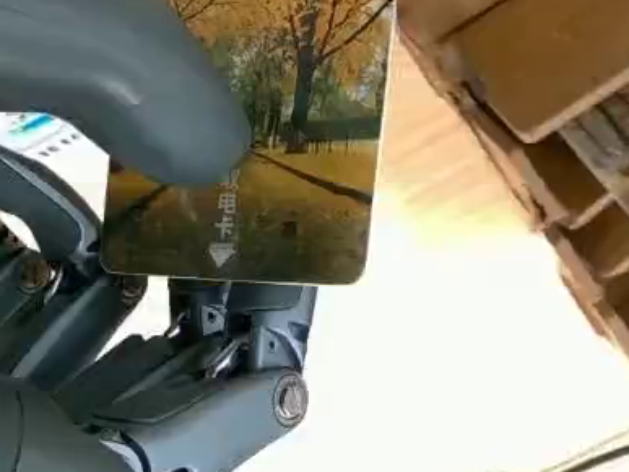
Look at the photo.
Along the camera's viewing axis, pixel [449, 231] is 299 millimetres out.
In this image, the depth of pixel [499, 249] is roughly 314 millimetres.
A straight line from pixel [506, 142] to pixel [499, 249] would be 147 millimetres long.
